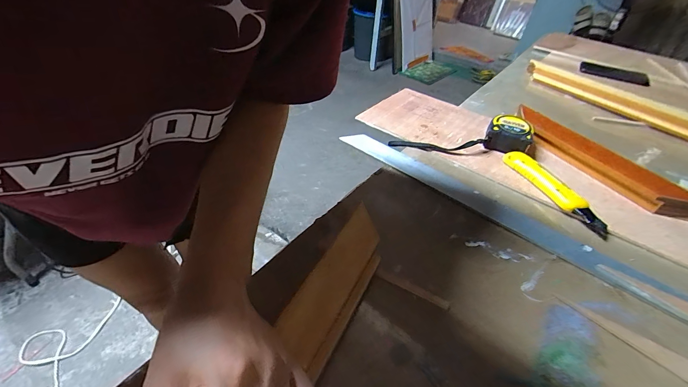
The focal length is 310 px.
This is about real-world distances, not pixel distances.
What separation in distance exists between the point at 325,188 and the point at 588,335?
1487mm

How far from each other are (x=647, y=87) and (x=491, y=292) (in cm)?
87.9

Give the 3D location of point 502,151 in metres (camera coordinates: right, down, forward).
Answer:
(0.254, -0.068, 0.505)

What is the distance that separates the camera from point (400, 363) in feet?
0.90

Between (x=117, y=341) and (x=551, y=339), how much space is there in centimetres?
120.1

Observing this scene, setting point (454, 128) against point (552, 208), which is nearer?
point (552, 208)

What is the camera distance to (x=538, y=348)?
293mm

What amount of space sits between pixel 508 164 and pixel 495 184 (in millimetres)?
49

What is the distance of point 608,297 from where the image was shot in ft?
1.10

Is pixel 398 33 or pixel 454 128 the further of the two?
pixel 398 33

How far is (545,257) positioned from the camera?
1.214ft

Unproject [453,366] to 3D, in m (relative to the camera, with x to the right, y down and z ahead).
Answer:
(0.096, 0.152, 0.276)

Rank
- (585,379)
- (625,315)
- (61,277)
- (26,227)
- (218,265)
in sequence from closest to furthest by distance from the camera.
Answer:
1. (218,265)
2. (585,379)
3. (625,315)
4. (26,227)
5. (61,277)

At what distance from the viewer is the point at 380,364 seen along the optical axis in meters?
0.27

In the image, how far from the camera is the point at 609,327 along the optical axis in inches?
12.16

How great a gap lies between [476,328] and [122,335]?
3.776ft

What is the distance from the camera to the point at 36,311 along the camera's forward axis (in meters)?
1.06

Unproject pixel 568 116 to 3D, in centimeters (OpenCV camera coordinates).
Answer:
(54.1, -18.4, 75.8)

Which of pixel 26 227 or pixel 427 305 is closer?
pixel 427 305

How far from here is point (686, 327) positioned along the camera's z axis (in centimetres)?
31.6

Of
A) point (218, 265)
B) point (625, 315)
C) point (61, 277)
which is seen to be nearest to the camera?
point (218, 265)

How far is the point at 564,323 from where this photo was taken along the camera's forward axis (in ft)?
1.02

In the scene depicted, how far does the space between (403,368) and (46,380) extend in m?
1.18
